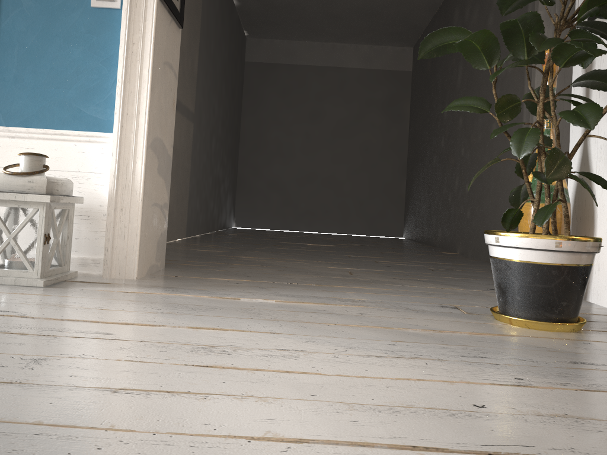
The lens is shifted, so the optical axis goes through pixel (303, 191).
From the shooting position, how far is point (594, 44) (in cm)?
183

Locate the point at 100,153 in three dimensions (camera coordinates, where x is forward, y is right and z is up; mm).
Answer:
(2191, -848, 159)

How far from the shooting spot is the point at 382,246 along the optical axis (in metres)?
5.49

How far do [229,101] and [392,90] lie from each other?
8.99 ft

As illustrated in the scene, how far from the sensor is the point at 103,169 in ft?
7.18

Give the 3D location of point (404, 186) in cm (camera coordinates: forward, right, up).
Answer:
(818, 158, 8)

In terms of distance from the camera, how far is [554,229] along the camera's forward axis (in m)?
1.81

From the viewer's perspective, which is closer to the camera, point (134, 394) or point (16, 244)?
point (134, 394)

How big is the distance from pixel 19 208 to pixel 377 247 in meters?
3.85

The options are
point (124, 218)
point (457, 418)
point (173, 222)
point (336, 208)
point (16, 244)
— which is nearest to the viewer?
point (457, 418)

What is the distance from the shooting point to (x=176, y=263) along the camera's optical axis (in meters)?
2.81

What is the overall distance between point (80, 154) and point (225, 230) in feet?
15.6

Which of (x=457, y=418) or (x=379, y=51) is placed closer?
(x=457, y=418)

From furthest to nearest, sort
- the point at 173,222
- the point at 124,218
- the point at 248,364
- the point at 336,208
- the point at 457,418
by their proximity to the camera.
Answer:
1. the point at 336,208
2. the point at 173,222
3. the point at 124,218
4. the point at 248,364
5. the point at 457,418

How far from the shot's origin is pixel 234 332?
135cm

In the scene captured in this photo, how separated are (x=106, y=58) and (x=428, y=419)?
1948mm

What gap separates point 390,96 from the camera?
8.24 meters

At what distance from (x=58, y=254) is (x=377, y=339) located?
4.26 ft

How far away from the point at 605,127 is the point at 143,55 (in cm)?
199

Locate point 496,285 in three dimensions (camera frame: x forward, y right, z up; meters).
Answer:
(1.75, 0.64, -0.31)

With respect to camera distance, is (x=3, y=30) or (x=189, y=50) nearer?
(x=3, y=30)

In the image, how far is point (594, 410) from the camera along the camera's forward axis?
94 centimetres

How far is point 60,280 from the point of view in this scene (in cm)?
196
